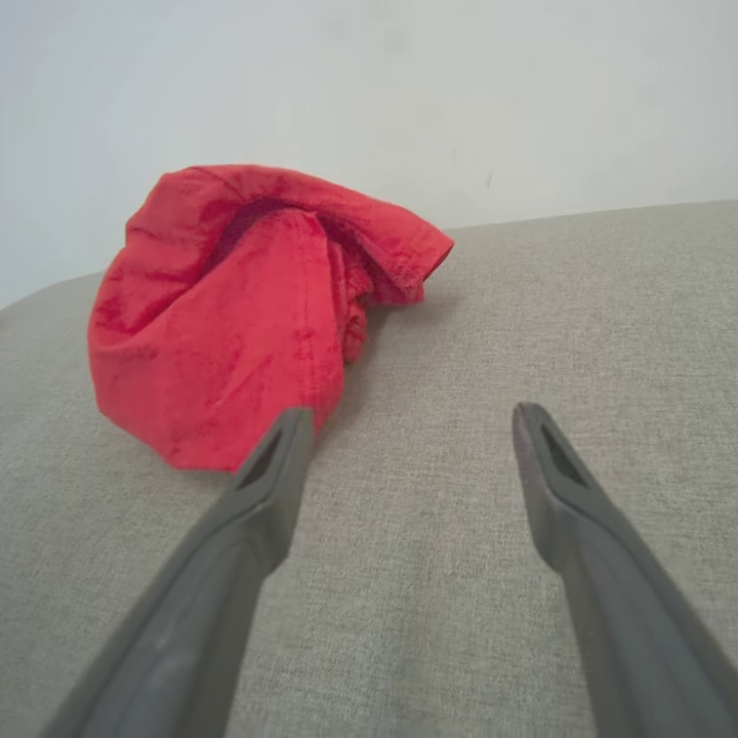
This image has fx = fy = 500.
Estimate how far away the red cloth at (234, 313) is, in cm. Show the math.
Actual size ≈ 15.4 cm
Edge pixels: (140, 439), (332, 184)
Size in the image = sqrt((332 - 140)^2 + (439 - 184)^2) = 319 px
Depth = focal length * actual size / size in the image = 500 * 15.4 / 319 = 24.1 cm
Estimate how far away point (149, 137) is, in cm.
62.6
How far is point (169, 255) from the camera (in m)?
0.241
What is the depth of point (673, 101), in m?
0.484
